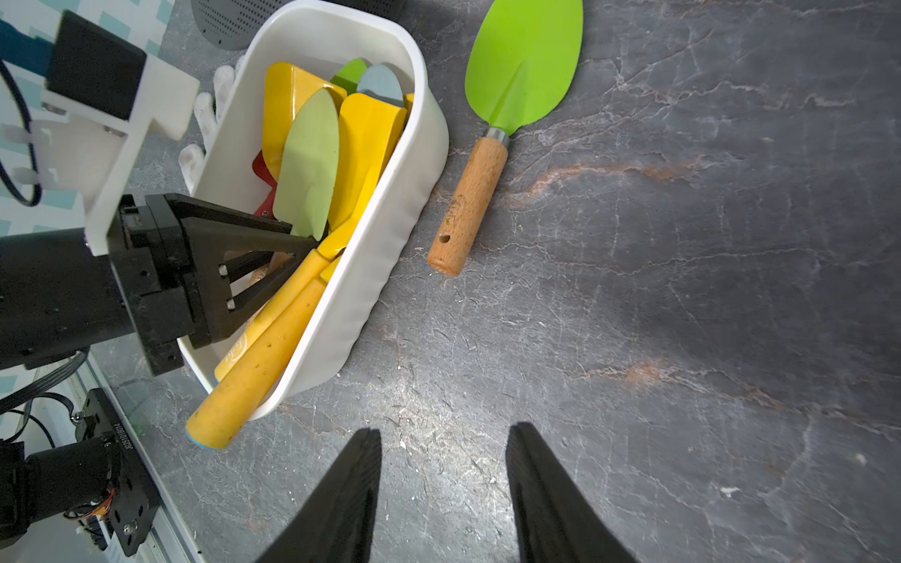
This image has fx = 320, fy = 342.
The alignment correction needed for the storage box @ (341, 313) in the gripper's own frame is 66 mm to the left and 22 mm down.
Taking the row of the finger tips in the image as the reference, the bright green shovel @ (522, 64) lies above it.
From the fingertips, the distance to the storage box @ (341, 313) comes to 124 mm.
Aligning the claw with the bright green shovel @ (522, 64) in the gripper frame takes 49 mm to the right and 109 mm up.
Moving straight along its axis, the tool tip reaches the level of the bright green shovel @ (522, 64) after 176 mm.
